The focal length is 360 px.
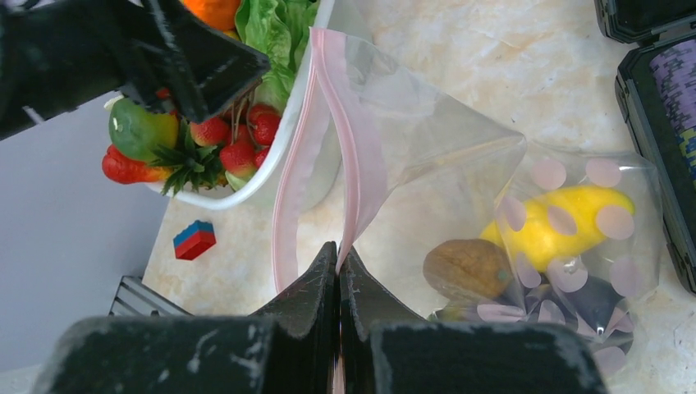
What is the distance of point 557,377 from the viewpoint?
30 millimetres

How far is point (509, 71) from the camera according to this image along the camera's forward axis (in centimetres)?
40.1

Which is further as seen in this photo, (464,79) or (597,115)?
(464,79)

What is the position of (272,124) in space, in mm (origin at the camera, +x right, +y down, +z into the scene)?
(-83, -82, 389)

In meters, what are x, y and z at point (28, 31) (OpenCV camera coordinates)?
(-0.177, -0.093, 0.194)

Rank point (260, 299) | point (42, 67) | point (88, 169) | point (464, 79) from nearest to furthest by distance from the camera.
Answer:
point (42, 67)
point (464, 79)
point (260, 299)
point (88, 169)

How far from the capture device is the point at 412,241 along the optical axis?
0.411 metres

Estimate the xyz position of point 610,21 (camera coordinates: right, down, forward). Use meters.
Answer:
(0.222, -0.150, 0.297)

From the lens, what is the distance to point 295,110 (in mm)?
349

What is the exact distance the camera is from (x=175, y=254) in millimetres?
634

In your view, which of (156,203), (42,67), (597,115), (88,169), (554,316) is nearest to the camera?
(42,67)

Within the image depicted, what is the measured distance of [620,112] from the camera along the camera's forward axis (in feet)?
1.101

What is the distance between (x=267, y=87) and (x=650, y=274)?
40.2cm

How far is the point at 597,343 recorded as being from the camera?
25.0 centimetres

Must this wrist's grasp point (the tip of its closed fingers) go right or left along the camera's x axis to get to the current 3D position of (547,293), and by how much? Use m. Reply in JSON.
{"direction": "right", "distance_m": 0.151}

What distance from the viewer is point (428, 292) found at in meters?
0.385

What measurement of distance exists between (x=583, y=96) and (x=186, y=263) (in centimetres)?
61.5

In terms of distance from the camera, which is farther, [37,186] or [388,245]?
[37,186]

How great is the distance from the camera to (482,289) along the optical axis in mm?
268

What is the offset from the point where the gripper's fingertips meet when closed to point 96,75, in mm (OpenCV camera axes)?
(-154, -99, 71)

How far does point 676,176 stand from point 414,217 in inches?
9.11

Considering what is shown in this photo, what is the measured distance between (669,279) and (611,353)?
0.306ft

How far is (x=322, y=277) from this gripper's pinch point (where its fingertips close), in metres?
0.046

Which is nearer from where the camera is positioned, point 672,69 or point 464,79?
point 672,69

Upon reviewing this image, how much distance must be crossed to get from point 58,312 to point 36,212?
0.186 m

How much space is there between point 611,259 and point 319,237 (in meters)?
0.320

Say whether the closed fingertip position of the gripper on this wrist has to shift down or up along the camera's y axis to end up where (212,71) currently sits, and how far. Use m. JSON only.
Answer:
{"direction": "up", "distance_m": 0.112}
